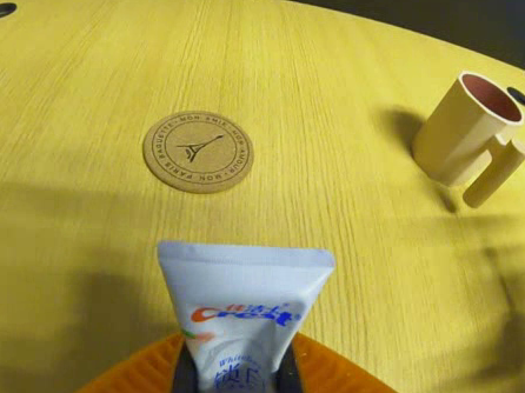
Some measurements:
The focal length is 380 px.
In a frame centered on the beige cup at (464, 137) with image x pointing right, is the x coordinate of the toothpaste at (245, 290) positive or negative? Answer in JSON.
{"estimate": "negative"}
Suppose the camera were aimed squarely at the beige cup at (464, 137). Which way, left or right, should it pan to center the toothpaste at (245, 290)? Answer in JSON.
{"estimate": "left"}
